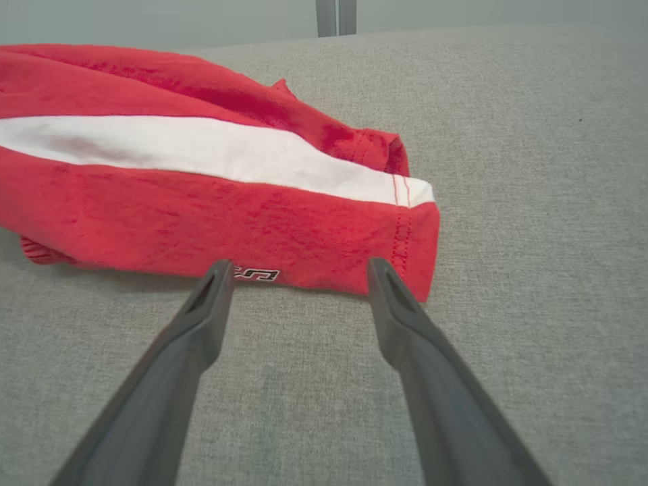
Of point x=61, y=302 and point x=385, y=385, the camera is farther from point x=61, y=302.
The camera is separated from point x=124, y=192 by 152 mm.
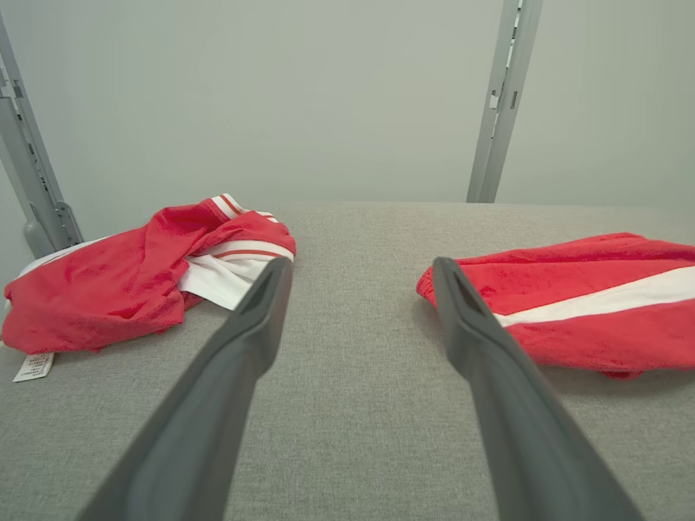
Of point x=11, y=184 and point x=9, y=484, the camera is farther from point x=11, y=184.
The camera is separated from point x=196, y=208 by 337 mm.
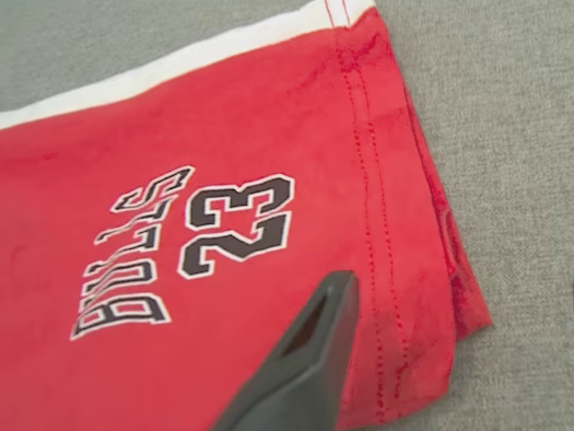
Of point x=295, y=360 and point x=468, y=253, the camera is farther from point x=468, y=253.
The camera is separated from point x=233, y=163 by 183 mm.
